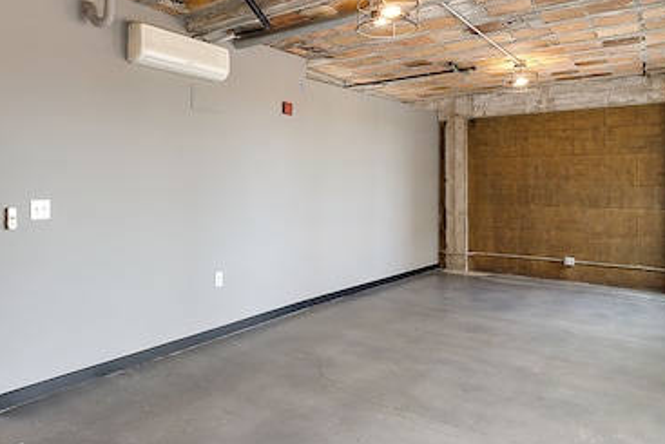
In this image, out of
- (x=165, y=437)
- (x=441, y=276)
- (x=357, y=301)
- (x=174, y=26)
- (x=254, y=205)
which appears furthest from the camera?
(x=441, y=276)

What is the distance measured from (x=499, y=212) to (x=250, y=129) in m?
4.79

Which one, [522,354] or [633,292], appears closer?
[522,354]

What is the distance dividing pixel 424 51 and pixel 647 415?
3.63 meters

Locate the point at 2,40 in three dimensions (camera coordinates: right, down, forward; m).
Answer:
(-2.00, -1.10, 2.93)

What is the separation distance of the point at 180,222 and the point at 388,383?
199cm

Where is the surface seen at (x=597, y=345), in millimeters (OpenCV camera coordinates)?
(2182, 1009, 4699)

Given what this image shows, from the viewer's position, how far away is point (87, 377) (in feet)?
11.6

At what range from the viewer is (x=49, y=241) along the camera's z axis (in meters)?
3.24

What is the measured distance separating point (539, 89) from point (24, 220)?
272 inches

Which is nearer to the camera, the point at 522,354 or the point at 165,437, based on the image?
the point at 165,437

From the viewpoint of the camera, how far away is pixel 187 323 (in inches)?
169

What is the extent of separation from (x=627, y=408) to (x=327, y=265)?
10.7 feet

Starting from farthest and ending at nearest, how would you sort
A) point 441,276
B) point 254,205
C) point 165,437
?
point 441,276 > point 254,205 > point 165,437

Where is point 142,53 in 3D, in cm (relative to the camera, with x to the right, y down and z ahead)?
(-136, -120, 355)

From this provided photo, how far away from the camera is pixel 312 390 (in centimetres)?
354

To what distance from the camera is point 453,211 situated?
335 inches

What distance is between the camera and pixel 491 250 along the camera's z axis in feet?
27.3

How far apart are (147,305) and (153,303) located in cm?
5

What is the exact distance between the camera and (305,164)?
18.4 ft

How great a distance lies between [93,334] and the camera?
3549 mm

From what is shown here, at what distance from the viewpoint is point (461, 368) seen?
4.04 m
